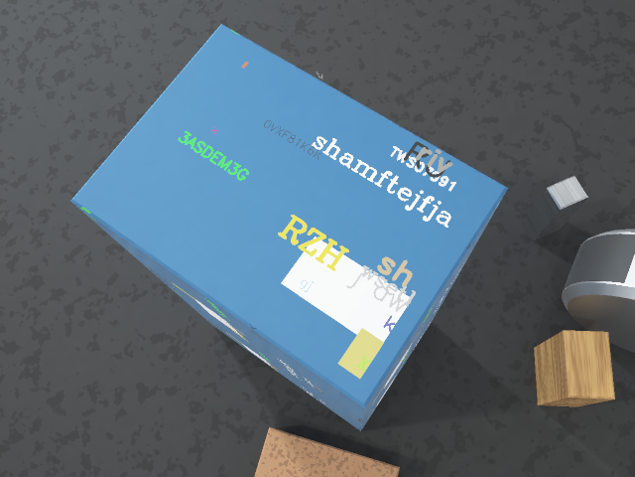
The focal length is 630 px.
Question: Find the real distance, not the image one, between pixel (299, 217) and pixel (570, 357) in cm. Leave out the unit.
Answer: 17.9

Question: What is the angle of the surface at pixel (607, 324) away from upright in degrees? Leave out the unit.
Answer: 0

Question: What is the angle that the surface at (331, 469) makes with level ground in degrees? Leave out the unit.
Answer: 0

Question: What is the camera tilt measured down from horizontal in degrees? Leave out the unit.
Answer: 71

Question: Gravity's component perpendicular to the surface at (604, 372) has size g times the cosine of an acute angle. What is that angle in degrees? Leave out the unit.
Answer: 0

